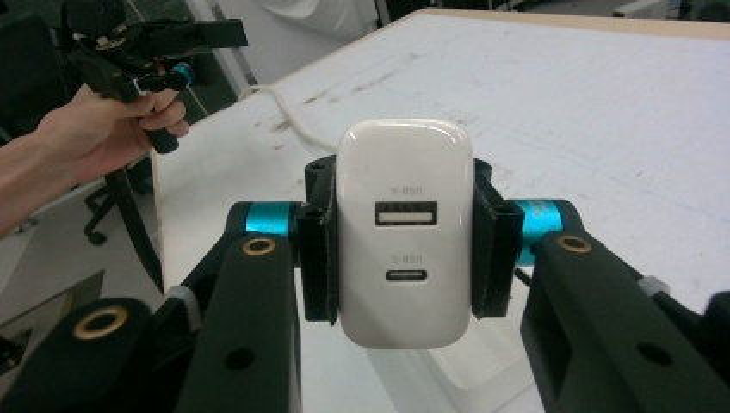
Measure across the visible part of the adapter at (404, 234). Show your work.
Physical span ≈ 5.7 cm
Endpoints: (404, 119), (404, 348)
Span in the image = 348 - 119 = 229 px
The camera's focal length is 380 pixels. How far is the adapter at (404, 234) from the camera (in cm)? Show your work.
Depth = focal length · physical span / span in the image = 380 · 5.7 / 229 = 9.5 cm
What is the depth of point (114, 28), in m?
0.31
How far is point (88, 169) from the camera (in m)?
0.35
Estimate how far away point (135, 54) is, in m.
0.32
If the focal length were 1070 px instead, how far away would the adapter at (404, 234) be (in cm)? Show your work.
Depth = focal length · physical span / span in the image = 1070 · 5.7 / 229 = 26.6 cm
